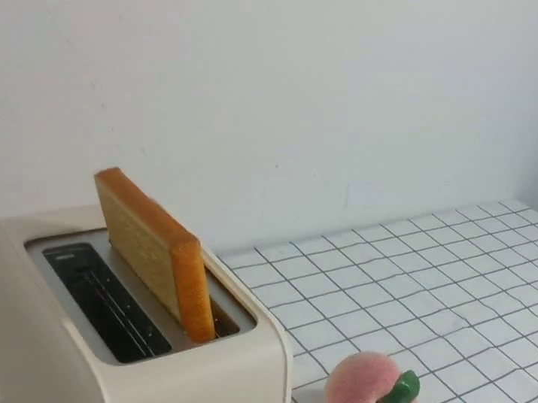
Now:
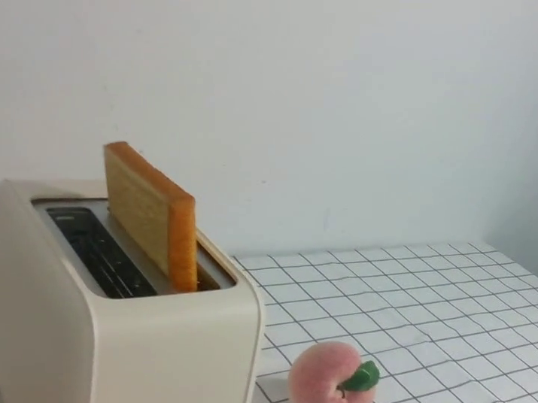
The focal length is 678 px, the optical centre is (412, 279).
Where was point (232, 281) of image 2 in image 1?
[251, 319]
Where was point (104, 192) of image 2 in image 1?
[103, 223]
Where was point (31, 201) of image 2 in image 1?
[25, 245]
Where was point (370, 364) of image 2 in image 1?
[409, 373]
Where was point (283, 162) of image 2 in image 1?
[296, 145]
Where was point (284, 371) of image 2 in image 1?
[320, 380]
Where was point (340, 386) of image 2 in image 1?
[379, 402]
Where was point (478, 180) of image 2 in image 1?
[506, 136]
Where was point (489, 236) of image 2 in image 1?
[520, 191]
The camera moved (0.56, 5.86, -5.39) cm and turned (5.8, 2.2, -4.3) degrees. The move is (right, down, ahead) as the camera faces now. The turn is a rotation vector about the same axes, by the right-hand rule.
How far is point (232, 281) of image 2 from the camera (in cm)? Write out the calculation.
Same point in image 1: (251, 319)
Lens distortion: small
Corrected for the turn = (251, 319) rotated by (-5.8, -2.2, 4.3) degrees = (216, 376)
Shift in y = 376 − 281 = 95 px
Pixels from centre = 376 − 279 = 97 px
Depth = (focal length × move down − pixels from centre × move ahead) ÷ shift = (678 × 5.86 − 97 × (-5.39)) ÷ 95 = (3973.08 − (-522.83)) ÷ 95 = 4495.91 ÷ 95 = 47.3 cm
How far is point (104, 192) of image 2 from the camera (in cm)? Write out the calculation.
Same point in image 1: (103, 223)
Lens distortion: small
Corrected for the turn = (103, 223) rotated by (-5.8, -2.2, 4.3) degrees = (75, 267)
Shift in y = 267 − 192 = 75 px
Pixels from centre = 267 − 279 = -12 px
Depth = (focal length × move down − pixels from centre × move ahead) ÷ shift = (678 × 5.86 − (-12) × (-5.39)) ÷ 75 = (3973.08 − 64.68) ÷ 75 = 3908.4 ÷ 75 = 52.1 cm
